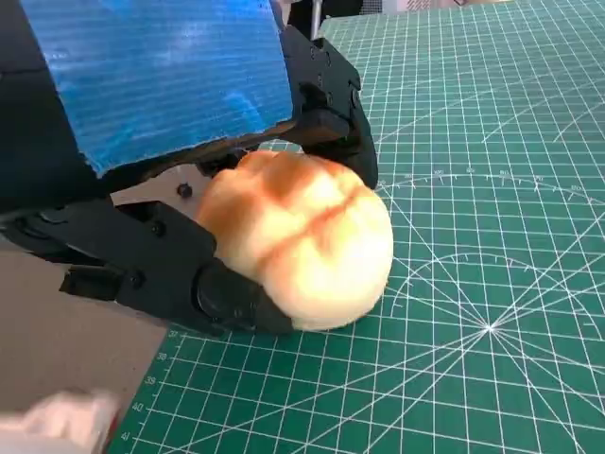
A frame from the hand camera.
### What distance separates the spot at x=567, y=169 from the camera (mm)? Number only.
185

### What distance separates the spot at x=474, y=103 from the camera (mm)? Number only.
239

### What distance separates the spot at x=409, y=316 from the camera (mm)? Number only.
143

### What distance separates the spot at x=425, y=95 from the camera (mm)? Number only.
255

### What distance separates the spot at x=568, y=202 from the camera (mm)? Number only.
170

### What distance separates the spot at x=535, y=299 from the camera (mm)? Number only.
140

